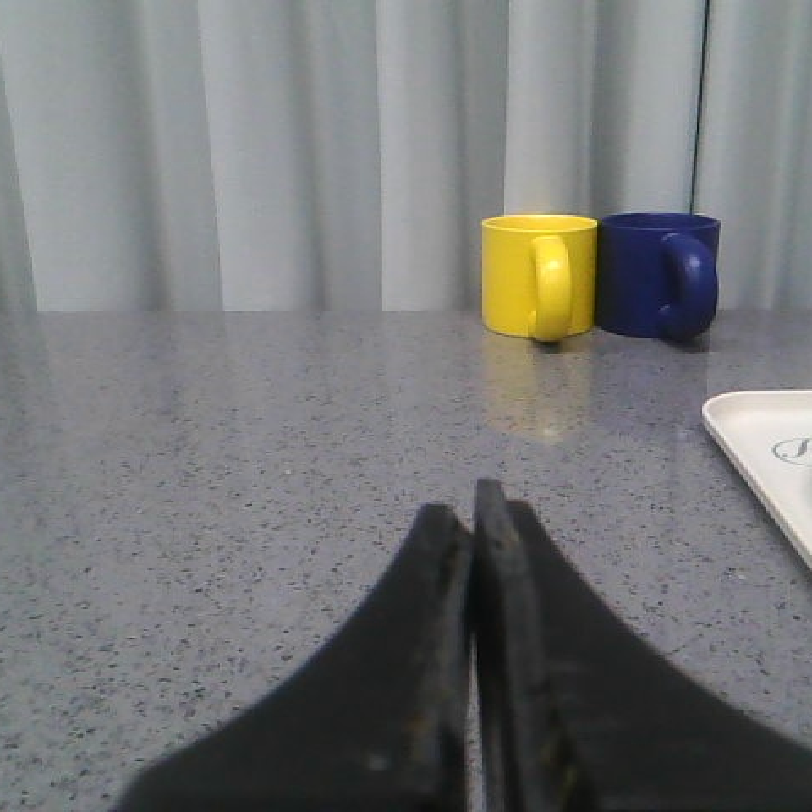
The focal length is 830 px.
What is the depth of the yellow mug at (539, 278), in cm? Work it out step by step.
Physical span ≈ 8.4 cm
Opposite edges: (482, 278), (594, 278)
Span in pixels = 594 - 482 = 112 px
Depth = focal length · physical span / span in pixels = 830 · 8.4 / 112 = 62.2 cm
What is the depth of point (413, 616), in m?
0.086
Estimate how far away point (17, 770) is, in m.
0.222
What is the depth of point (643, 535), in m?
0.336
